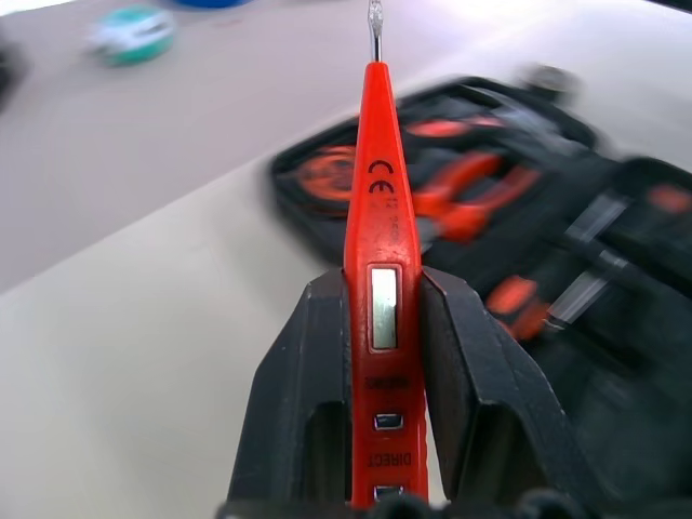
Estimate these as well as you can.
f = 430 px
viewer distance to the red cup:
not visible
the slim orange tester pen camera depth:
0.090 meters
